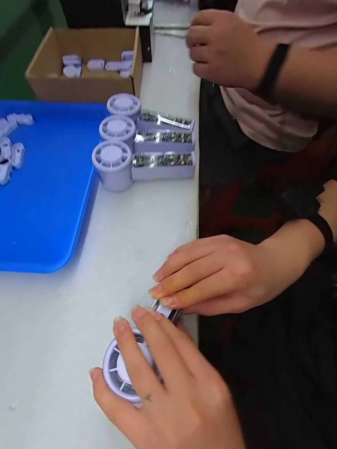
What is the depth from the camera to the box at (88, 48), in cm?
46.8
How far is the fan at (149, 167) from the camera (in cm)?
34.6
